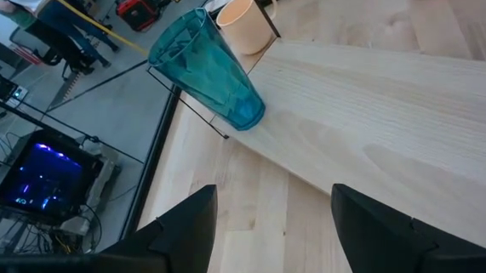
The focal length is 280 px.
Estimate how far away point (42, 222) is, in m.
1.850
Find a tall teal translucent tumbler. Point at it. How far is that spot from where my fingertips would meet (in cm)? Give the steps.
Where the fingertips would meet: pixel (276, 198), depth ≈ 11.0 cm
Tall teal translucent tumbler: pixel (192, 57), depth ≈ 29.5 cm
Ahead = object depth − fingertip depth = 29.5 − 11.0 = 18.5 cm
Right of the fingertips ≈ -7.2 cm
Down from the fingertips ≈ -11.9 cm
Distance = √(ahead² + right² + down²) = √(18.5² + (-7.2)² + (-11.9)²) = 23.1 cm
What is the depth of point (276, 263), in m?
0.326
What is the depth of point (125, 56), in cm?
365.0
